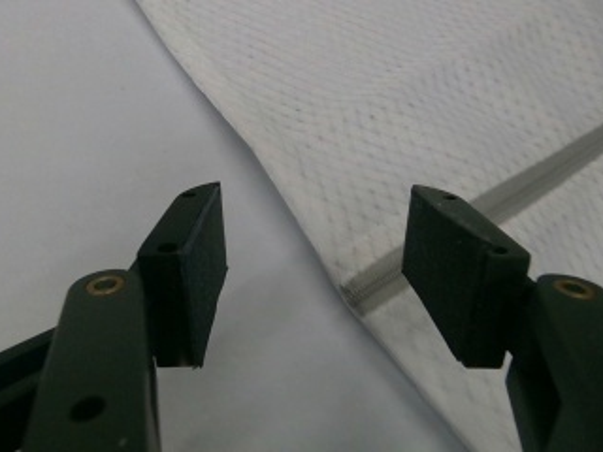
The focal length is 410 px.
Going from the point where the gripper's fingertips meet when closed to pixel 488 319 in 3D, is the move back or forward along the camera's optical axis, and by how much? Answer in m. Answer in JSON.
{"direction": "back", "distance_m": 0.030}

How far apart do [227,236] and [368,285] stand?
2.04 inches

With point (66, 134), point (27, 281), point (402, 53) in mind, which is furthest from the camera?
point (402, 53)

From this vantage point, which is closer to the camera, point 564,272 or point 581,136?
point 564,272

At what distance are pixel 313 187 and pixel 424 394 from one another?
0.254ft

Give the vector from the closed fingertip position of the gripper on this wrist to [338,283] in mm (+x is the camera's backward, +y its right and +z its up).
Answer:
(-21, 5, -17)

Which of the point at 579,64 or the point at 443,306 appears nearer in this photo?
the point at 443,306

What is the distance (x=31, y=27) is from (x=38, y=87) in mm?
42

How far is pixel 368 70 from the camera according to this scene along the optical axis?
190 millimetres

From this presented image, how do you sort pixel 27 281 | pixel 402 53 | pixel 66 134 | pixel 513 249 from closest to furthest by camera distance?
pixel 513 249 < pixel 27 281 < pixel 66 134 < pixel 402 53

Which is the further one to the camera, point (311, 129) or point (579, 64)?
point (579, 64)

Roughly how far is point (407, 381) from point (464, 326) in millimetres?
51

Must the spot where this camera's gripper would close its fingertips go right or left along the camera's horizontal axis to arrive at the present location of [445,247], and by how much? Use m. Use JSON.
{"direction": "right", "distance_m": 0.026}

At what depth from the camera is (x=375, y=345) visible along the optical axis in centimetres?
13.1

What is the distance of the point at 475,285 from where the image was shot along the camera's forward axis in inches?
3.18

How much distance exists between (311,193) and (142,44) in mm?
114

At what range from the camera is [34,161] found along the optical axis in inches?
5.96

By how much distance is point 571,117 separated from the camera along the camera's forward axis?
0.616ft

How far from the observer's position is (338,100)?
178 millimetres

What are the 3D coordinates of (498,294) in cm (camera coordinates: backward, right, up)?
(-8.0, 3.8, -1.3)

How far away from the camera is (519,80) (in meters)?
0.197

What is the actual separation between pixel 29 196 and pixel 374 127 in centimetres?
13.5

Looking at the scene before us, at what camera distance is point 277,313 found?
0.133 m

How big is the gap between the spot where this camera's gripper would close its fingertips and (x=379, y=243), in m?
0.036

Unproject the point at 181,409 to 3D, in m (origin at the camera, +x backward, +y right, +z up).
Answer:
(-0.116, -0.034, -0.053)

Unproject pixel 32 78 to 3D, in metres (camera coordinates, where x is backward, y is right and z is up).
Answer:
(-0.172, -0.116, 0.064)

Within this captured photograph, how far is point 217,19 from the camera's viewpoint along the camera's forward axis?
0.649 ft
